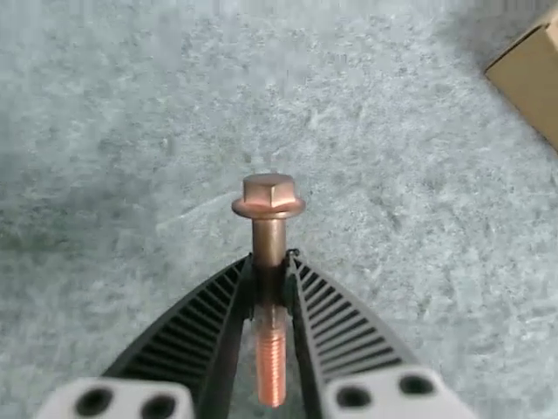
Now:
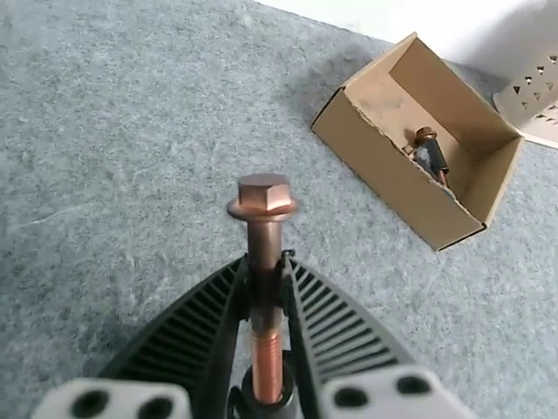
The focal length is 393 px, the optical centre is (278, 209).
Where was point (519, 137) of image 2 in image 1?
out of view
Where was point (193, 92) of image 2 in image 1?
[335, 39]
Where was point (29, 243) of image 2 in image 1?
[175, 237]
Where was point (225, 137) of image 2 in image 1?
[373, 98]
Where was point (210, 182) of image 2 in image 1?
[355, 159]
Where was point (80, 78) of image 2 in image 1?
[212, 40]
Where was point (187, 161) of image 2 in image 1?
[328, 133]
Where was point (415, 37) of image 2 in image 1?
out of view
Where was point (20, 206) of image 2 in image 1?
[166, 198]
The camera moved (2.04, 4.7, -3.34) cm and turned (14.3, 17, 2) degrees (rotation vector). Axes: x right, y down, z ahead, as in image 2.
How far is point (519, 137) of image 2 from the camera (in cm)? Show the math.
In image 1: out of view, so can't triangulate
Estimated depth ≈ 37.9 cm
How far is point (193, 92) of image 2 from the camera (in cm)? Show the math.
In image 1: (335, 39)
Lens distortion: small
With the camera's turn undone = (335, 39) rotated by (-14.3, -17, -2) degrees = (213, 147)
Disparity in y = 147 - 92 = 55 px
Pixels from centre = 147 - 209 = -62 px
Depth = (focal length * move down - pixels from centre * move ahead) / disparity = (393 * 4.7 - (-62) * (-3.34)) / 55 = (1847.1 - 207.08) / 55 = 1640.02 / 55 = 29.8 cm
